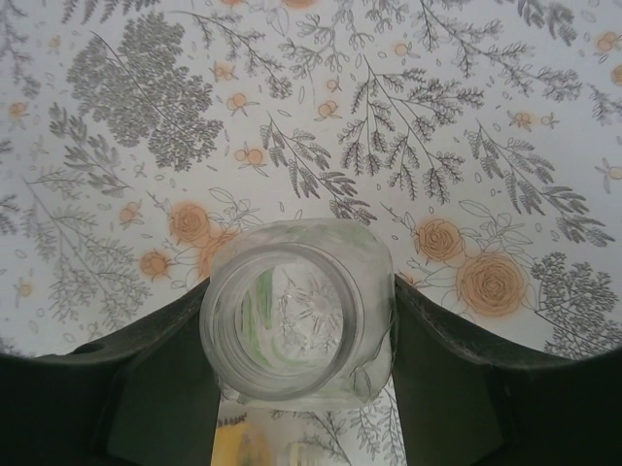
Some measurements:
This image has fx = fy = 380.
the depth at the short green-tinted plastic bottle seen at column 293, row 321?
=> 5 in from the camera.
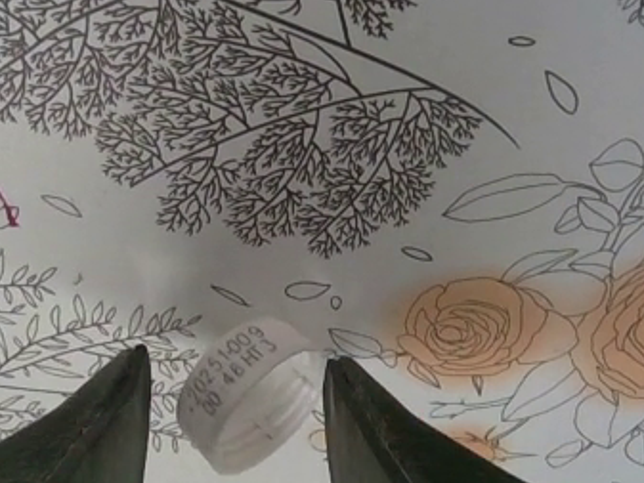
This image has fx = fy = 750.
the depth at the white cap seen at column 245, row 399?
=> 5 in from the camera.
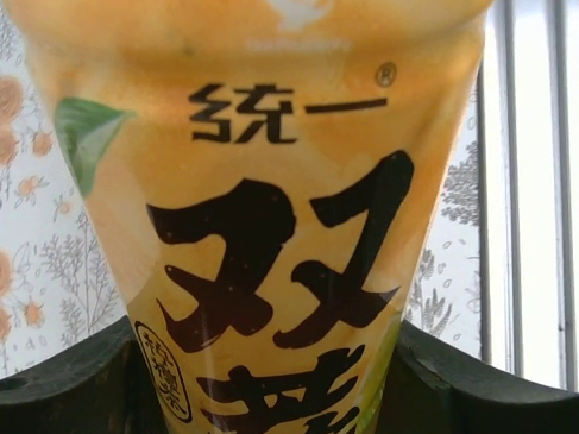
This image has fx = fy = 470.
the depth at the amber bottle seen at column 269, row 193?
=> 2 in from the camera.
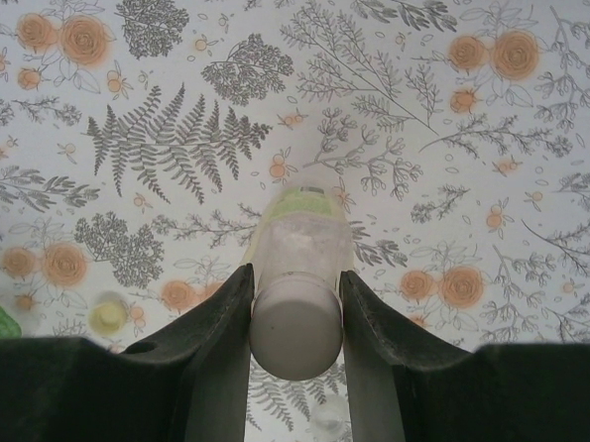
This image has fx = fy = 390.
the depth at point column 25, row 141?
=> 13 in from the camera.
